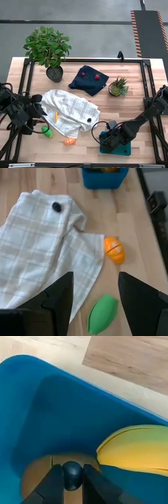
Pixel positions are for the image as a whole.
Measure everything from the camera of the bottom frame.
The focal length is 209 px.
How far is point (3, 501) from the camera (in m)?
0.17
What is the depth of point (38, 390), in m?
0.17
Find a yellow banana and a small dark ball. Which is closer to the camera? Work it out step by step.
Yellow banana: pixel (166, 458), depth ≈ 13.6 cm
Small dark ball: pixel (71, 475), depth ≈ 10.1 cm
Comparison: 10.1 < 13.6
Closer to the camera: small dark ball
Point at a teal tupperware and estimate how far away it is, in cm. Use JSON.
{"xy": [6, 419], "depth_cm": 15.0}
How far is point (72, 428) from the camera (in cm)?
17.6
